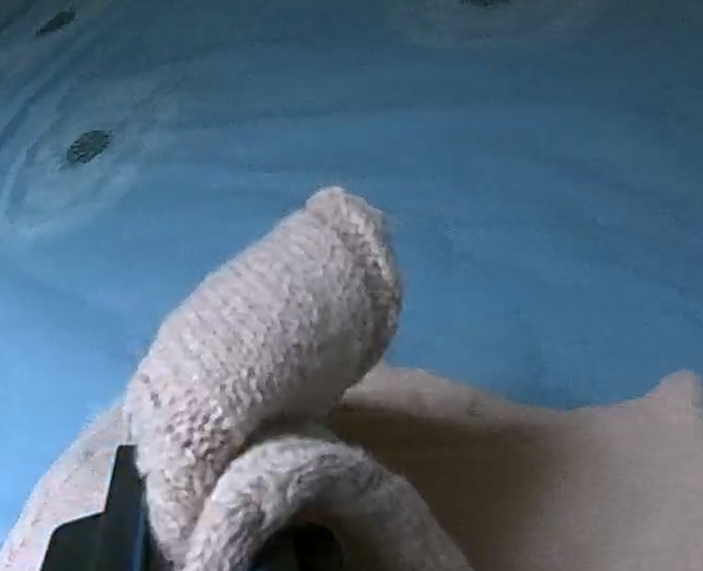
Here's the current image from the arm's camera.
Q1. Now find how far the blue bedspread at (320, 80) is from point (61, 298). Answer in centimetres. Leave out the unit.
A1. 24.7

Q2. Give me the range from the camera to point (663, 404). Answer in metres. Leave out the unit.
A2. 0.241

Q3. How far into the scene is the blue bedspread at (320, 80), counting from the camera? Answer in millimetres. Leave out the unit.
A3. 482

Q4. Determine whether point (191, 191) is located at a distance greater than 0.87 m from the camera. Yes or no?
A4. No.

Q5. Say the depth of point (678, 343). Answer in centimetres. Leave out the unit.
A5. 26.6

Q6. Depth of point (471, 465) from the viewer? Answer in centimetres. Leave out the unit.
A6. 24.8

